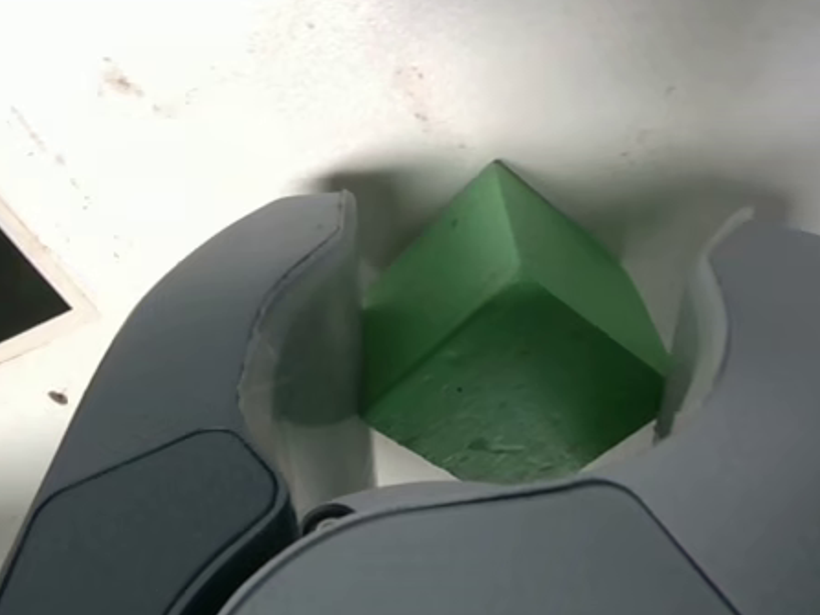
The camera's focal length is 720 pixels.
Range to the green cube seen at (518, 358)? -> About 109 mm from the camera.
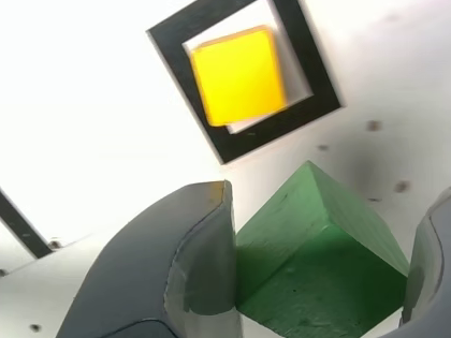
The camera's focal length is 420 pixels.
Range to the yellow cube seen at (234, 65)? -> About 246 mm from the camera.
